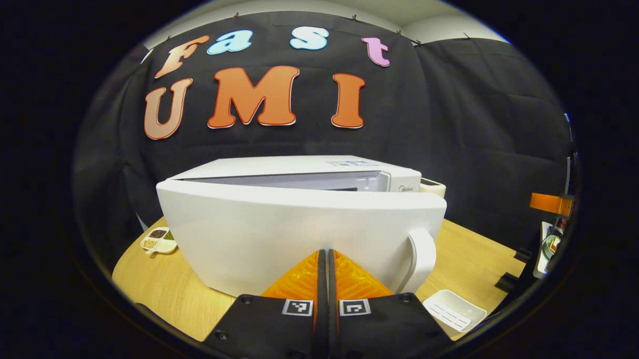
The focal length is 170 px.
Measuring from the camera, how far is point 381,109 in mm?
736

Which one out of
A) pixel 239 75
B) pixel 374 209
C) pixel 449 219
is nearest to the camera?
pixel 374 209

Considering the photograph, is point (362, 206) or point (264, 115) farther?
point (264, 115)

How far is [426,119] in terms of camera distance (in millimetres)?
787

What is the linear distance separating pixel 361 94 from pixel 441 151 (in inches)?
23.84

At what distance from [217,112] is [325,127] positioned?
18.52 inches

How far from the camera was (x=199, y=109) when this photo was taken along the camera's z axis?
0.53 m

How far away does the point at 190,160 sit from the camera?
1.884 ft

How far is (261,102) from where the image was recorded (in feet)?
1.94

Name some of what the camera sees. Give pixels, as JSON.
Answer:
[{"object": "small divided dish", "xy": [157, 241]}, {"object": "white ribbed tray", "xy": [452, 309]}, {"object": "microwave oven", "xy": [303, 172]}, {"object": "tabletop", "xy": [160, 289]}]

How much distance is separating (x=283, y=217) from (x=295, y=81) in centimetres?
70.1

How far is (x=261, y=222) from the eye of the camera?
12.9cm

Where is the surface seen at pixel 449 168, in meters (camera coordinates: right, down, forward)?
(0.745, -0.072, 0.756)

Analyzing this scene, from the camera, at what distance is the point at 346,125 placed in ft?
2.34

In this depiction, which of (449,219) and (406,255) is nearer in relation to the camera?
(406,255)

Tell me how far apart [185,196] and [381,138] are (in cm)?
81.4

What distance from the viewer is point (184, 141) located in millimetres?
544

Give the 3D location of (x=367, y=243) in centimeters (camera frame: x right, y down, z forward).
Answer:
(4.1, 6.3, 13.1)
